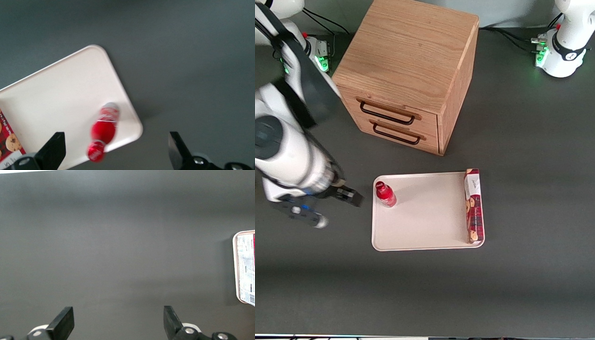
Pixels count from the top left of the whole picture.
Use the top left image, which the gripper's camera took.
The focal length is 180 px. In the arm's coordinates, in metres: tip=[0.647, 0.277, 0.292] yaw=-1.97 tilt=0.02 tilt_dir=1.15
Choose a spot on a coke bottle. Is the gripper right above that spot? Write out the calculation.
Coke bottle: at (103, 129)
Going straight down, the gripper lands at: (124, 80)
Offset right in the image ~ -0.037 m
Offset up in the image ~ -0.067 m
Image right, in the arm's axes = (cos(yaw), sin(yaw)) = (cos(-1.97), sin(-1.97)) = (-0.389, -0.921)
Image up, in the arm's axes = (-sin(yaw), cos(yaw)) = (0.921, -0.389)
Move = offset right * image right + offset up * image up = -0.037 * (-0.389, -0.921) + (-0.067) * (0.921, -0.389) = (-0.047, 0.060) m
Goal = tip + move = (0.647, 0.277) + (-0.047, 0.060) = (0.600, 0.337) m
Length of the move = sqrt((-0.047)**2 + 0.060**2) = 0.076 m
Lined up (within 0.02 m)? 0.076 >= 0.02, so no
